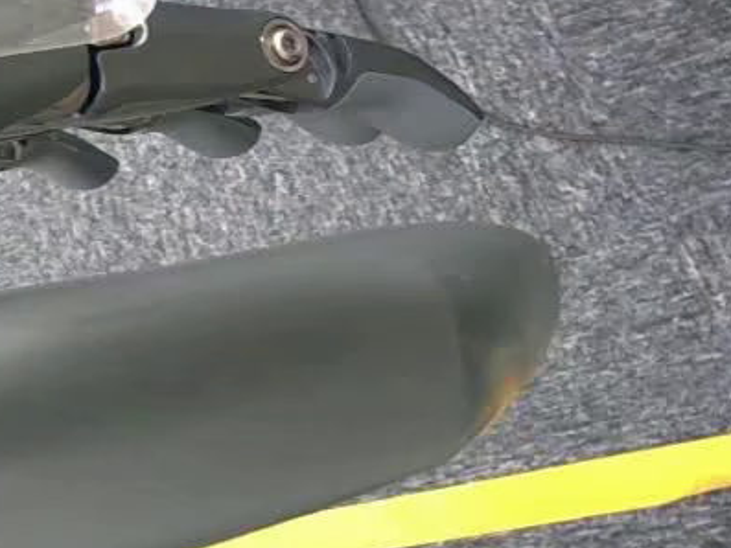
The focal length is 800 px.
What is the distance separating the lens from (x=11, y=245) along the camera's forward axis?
1.910ft

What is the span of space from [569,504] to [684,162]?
21.3 cm

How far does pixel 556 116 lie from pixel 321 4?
177 mm

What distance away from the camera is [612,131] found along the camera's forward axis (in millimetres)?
519

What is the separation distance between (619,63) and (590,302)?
0.481ft

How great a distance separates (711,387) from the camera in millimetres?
490

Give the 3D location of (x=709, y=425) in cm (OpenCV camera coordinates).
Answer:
(19.3, 8.8, 49.0)

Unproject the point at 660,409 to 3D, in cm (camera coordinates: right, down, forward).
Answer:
(16.7, 7.9, 49.3)

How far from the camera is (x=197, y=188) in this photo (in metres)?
0.565

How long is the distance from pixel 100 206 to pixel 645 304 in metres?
0.372

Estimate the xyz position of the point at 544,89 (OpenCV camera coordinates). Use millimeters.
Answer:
(107, -114, 531)

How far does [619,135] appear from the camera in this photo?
0.518m

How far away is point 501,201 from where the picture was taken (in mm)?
526

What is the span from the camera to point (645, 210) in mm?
510

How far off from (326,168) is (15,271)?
9.84 inches

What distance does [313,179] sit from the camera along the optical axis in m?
0.552

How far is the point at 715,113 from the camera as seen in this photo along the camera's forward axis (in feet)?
1.671

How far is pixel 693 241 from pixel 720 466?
13.0 centimetres
